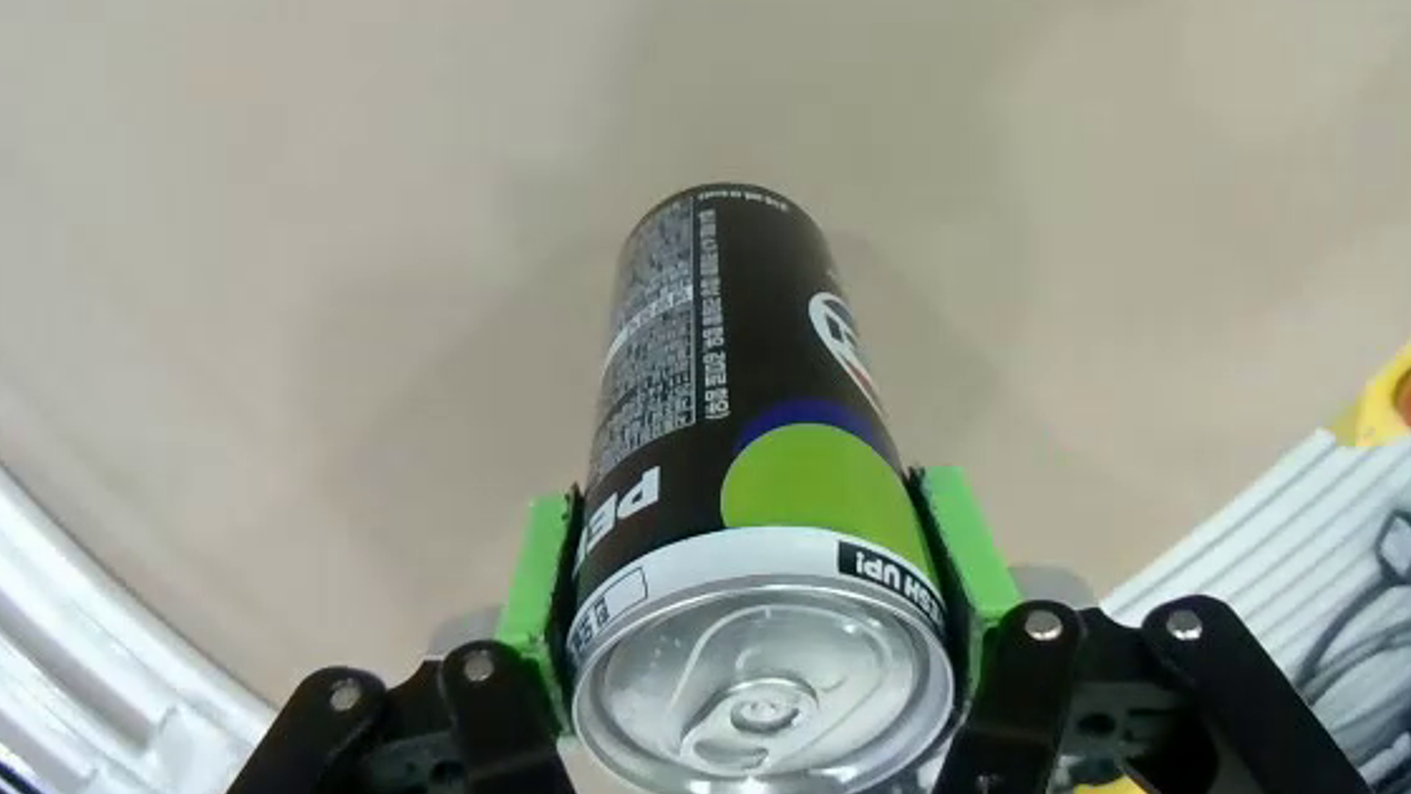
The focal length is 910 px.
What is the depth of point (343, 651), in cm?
33.1
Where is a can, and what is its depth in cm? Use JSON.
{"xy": [757, 626], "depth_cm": 11.0}
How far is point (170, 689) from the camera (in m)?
0.333
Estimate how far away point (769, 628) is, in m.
0.110
